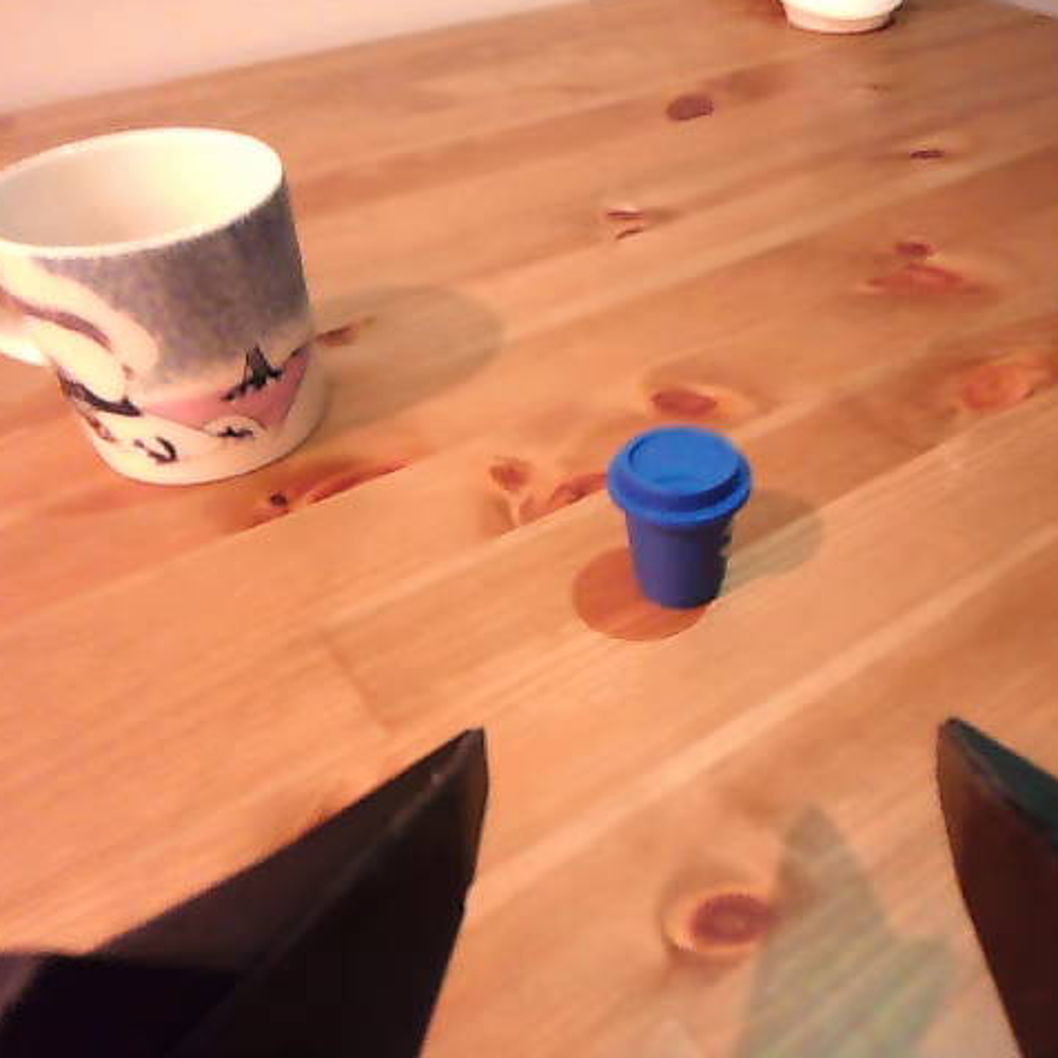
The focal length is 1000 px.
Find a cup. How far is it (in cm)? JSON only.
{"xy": [140, 249], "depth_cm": 25.4}
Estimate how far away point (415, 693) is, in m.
0.25
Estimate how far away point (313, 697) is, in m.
0.25
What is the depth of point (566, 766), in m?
0.23
